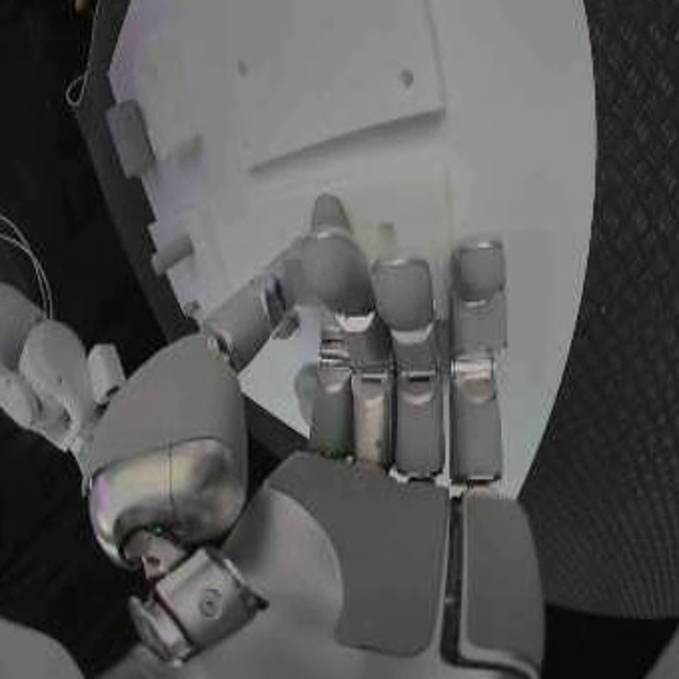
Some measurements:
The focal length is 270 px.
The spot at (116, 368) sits 235mm from the camera.
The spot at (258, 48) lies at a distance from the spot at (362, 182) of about 72mm.
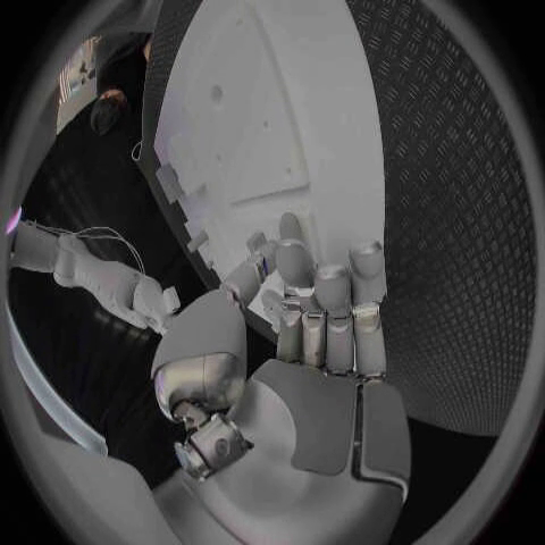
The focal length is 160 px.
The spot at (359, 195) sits 86mm from the camera.
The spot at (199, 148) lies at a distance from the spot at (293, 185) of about 135mm.
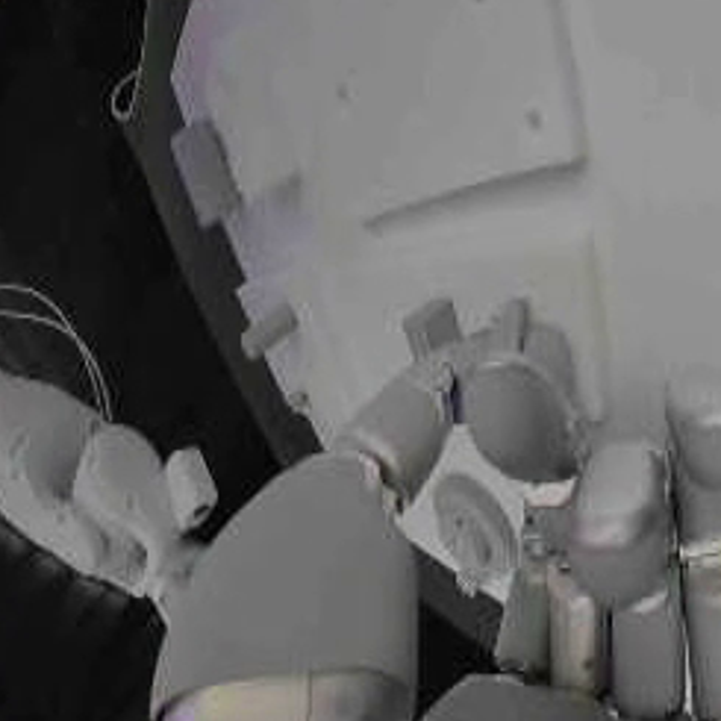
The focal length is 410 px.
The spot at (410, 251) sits 163mm from the camera.
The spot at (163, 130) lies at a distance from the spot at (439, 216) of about 413mm.
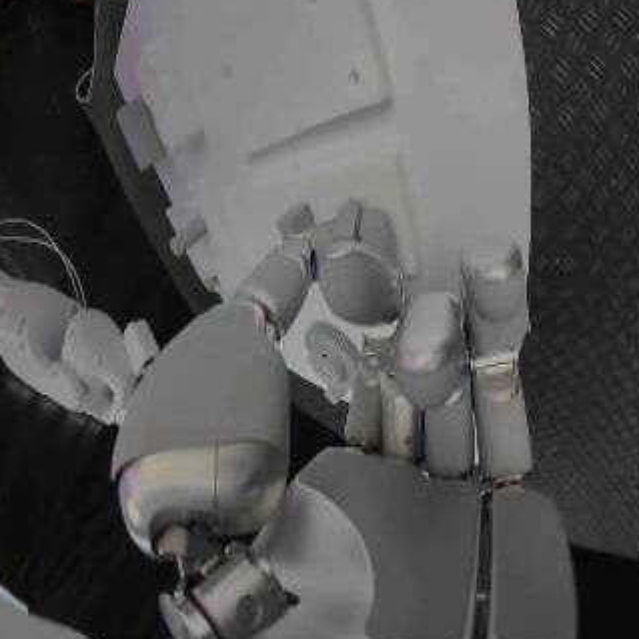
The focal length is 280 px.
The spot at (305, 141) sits 130mm from the camera.
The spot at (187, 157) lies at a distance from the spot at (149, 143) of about 52mm.
